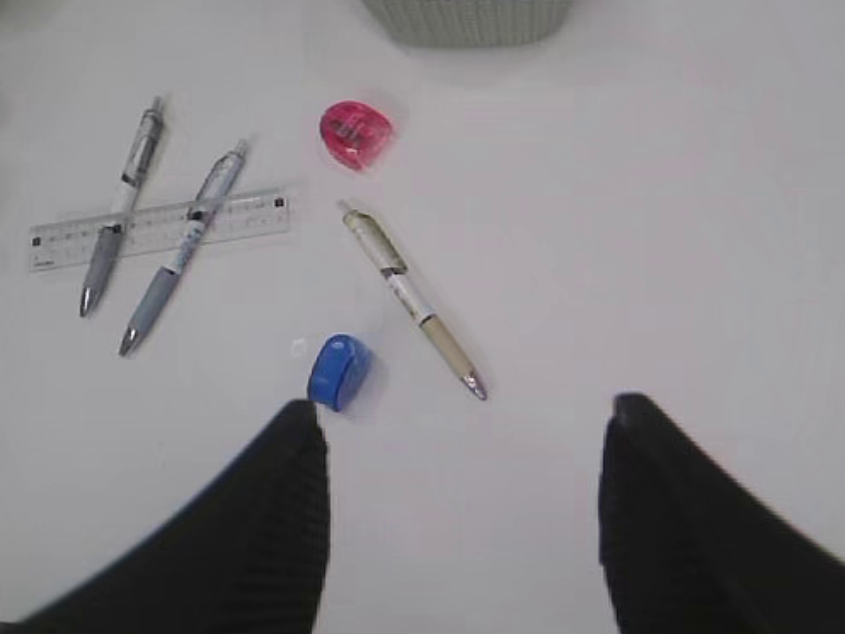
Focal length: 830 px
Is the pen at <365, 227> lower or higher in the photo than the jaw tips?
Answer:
higher
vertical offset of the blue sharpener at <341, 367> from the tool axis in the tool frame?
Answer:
16.6 cm down
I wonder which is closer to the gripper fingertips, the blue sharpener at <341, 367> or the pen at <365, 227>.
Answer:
blue sharpener
